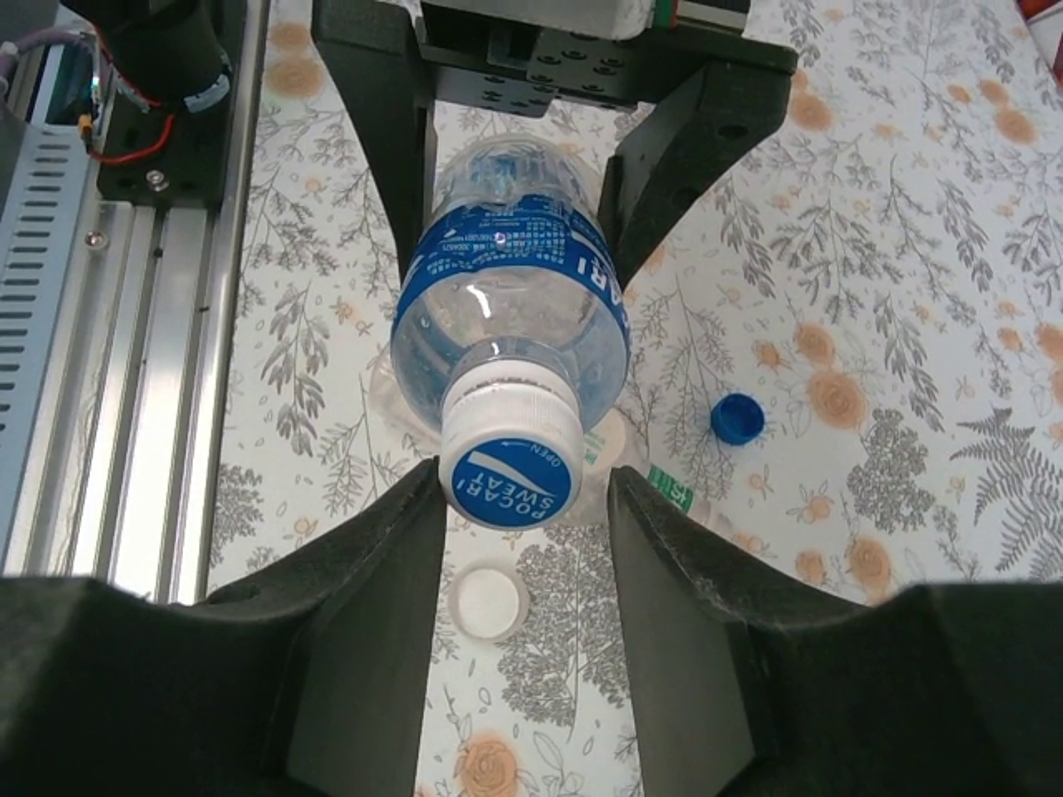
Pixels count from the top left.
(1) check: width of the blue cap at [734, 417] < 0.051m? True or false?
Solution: True
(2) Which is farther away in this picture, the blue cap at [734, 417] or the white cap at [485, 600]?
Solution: blue cap
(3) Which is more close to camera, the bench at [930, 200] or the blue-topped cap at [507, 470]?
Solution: blue-topped cap
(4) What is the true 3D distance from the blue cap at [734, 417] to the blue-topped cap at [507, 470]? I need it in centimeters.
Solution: 30.9
